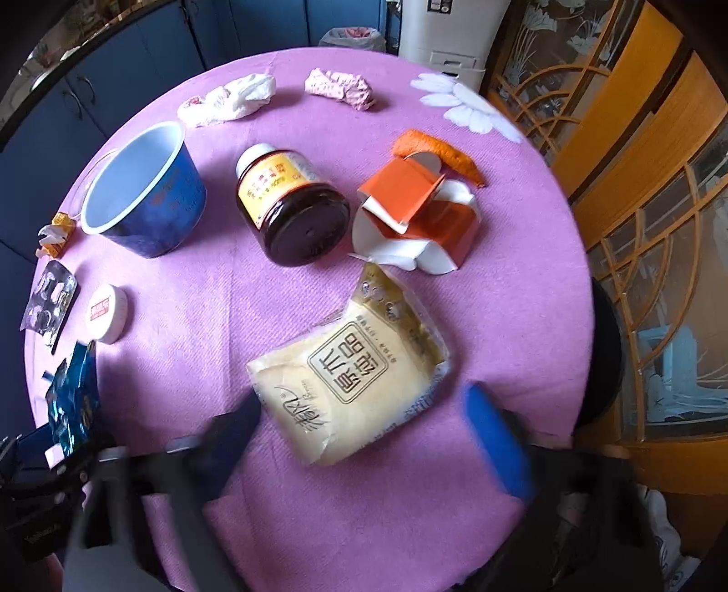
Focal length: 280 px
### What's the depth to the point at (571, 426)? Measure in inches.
Roughly 4.6 in from the viewpoint.

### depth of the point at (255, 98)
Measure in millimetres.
Depth: 163 mm.

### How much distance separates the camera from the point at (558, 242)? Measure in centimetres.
14.6 cm, roughly.

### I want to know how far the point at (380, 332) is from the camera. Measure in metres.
The point at (380, 332) sits about 0.102 m away.

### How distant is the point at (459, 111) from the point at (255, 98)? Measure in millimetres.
Around 166 mm.

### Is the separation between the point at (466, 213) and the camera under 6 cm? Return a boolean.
false

